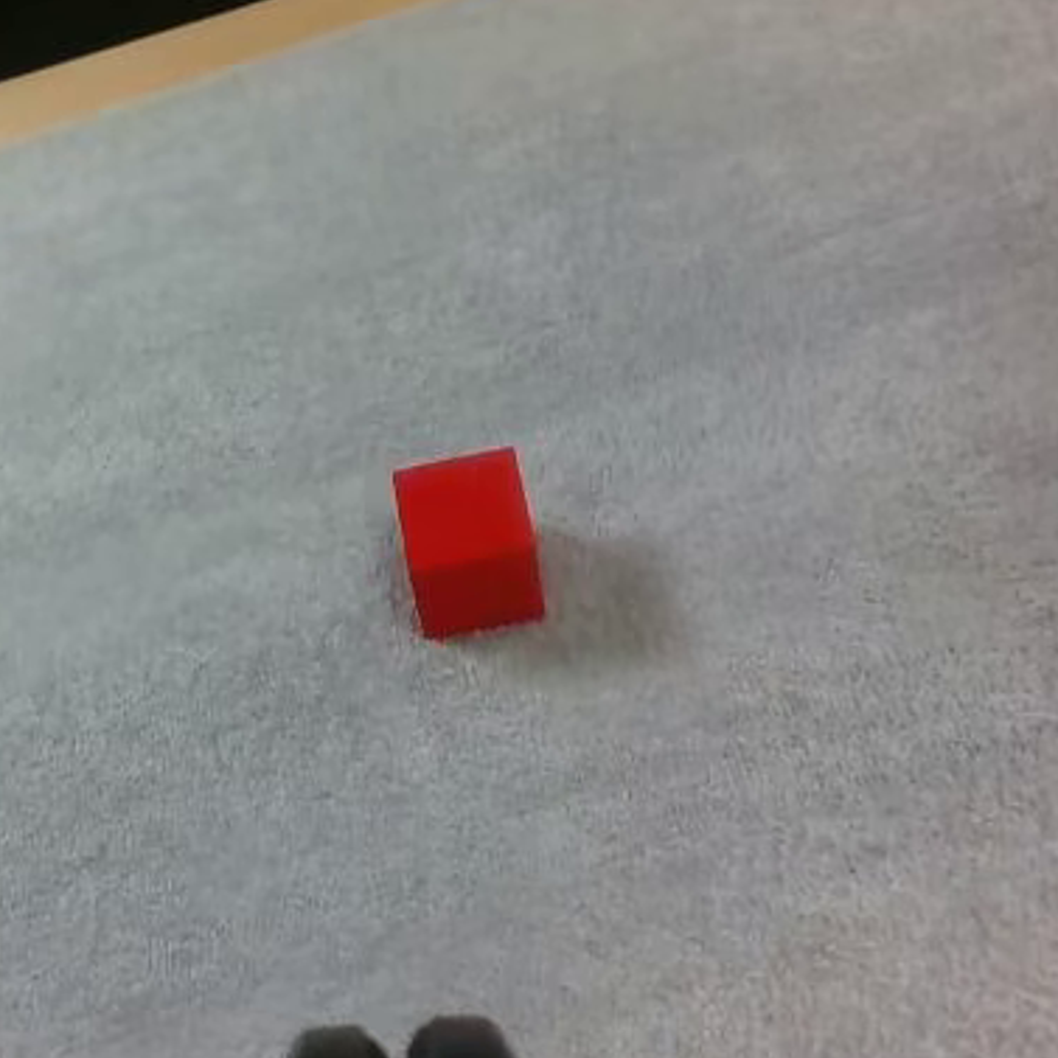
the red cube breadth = 3.9 centimeters.
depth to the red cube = 51.4 centimeters.
